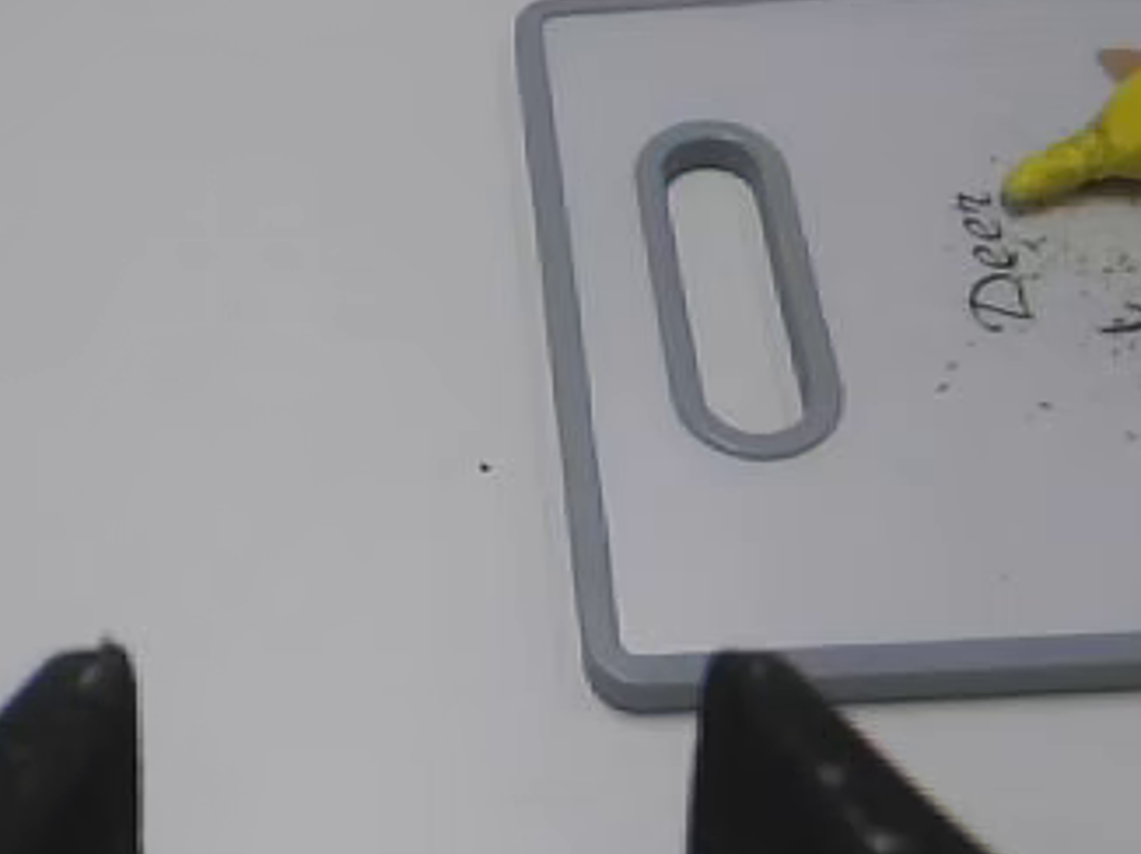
> Could you tell me the width of the handle? [centimeters] Round it. Just the number.
4
